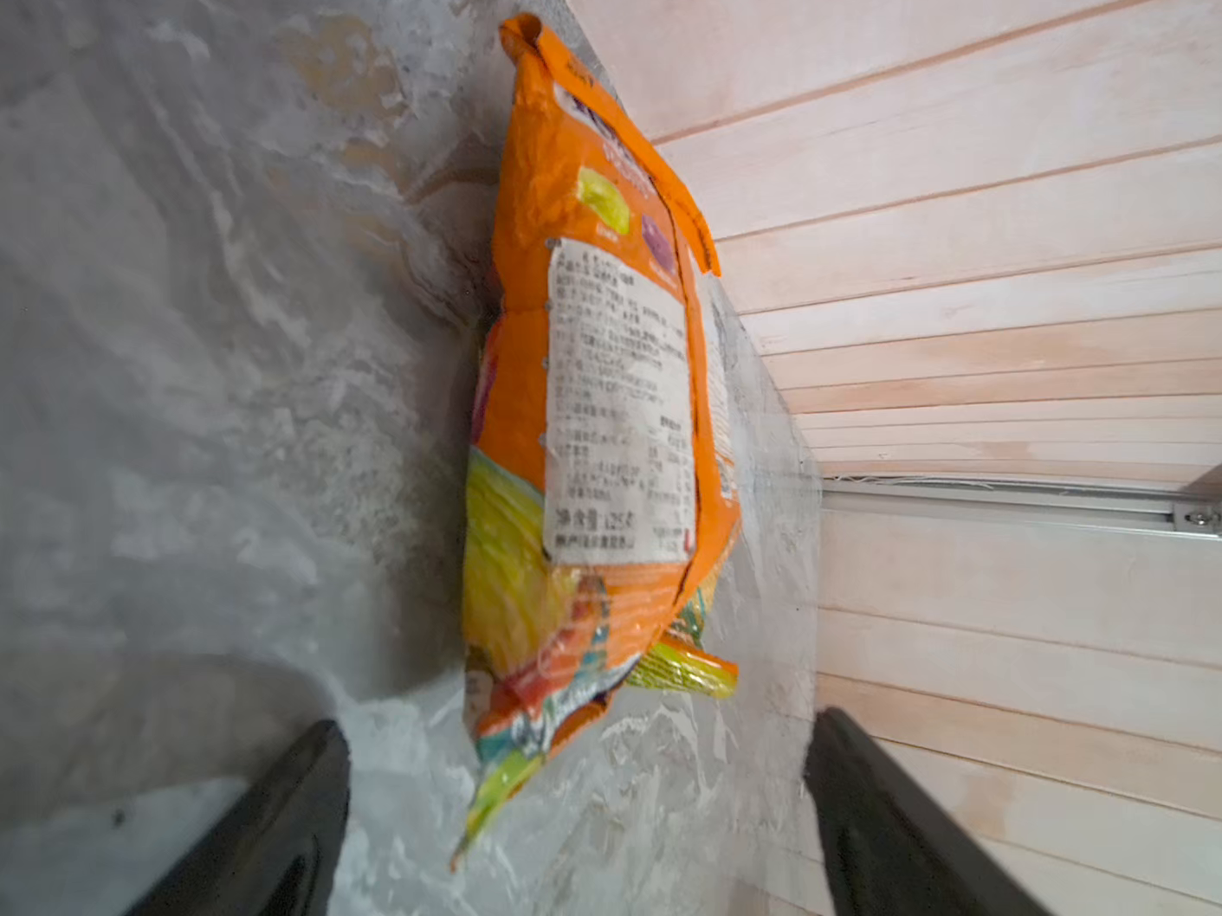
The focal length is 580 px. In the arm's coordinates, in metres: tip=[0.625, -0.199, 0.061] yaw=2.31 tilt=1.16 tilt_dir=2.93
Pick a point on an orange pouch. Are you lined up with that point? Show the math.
Orange pouch: pixel (604, 502)
Spot straight below the gripper: (515, 722)
Error right in the image ~ 0.017 m
Error up in the image ~ 0.035 m
Image right, in the arm's axes = (cos(yaw), sin(yaw)) = (cos(2.31), sin(2.31)) = (-0.674, 0.739)
Image up, in the arm's axes = (-sin(yaw), cos(yaw)) = (-0.739, -0.674)
Move = error right * image right + error up * image up = 0.017 * (-0.674, 0.739) + 0.035 * (-0.739, -0.674) = (-0.037, -0.011) m
Target = tip + move = (0.625, -0.199) + (-0.037, -0.011) = (0.588, -0.210) m
Length of the move = sqrt((-0.037)**2 + (-0.011)**2) = 0.039 m
Lined up (within 0.02 m)? 0.039 >= 0.02, so no
